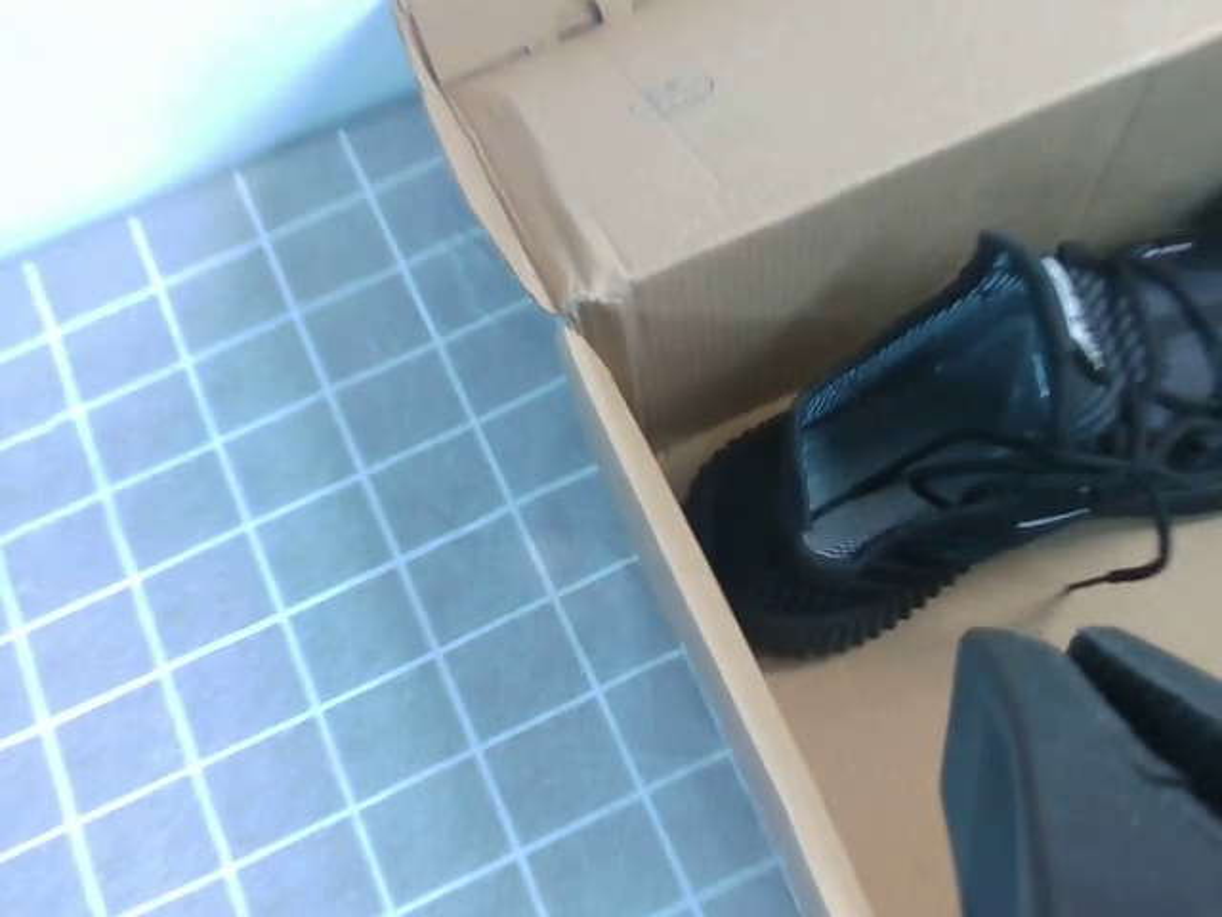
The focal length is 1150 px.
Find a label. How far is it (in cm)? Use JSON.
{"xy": [1066, 295], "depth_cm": 36.6}
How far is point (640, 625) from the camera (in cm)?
43.0
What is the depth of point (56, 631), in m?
0.457
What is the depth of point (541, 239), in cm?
35.3
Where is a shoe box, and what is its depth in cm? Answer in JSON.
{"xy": [728, 186], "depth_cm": 33.8}
